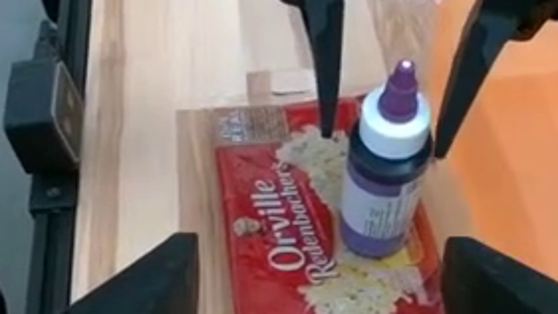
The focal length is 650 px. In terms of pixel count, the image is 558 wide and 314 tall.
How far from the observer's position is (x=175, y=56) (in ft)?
1.336

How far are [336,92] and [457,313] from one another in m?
0.162

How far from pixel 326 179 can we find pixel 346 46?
11.3 cm

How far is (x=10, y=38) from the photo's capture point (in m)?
1.590

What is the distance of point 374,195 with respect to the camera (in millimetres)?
267

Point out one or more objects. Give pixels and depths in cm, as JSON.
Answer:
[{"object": "small violet food-colour bottle", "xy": [384, 189], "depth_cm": 26.1}, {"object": "red popcorn packet", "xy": [310, 279], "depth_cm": 30.9}]

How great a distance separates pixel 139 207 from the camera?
344 mm

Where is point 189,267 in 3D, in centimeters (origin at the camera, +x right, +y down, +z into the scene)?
(-1.3, 1.6, 9.4)

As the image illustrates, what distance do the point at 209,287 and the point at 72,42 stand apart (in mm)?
195

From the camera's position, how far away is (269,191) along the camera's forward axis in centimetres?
33.7

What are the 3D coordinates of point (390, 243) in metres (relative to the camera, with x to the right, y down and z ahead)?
(0.052, 0.041, 0.305)

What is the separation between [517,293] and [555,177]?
0.308 metres

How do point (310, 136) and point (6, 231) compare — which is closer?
point (310, 136)

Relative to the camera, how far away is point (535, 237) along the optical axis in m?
0.341

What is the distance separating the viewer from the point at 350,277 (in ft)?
1.019

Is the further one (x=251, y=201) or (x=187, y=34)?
(x=187, y=34)

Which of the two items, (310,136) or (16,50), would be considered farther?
(16,50)

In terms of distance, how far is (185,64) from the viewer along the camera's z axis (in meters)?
0.403
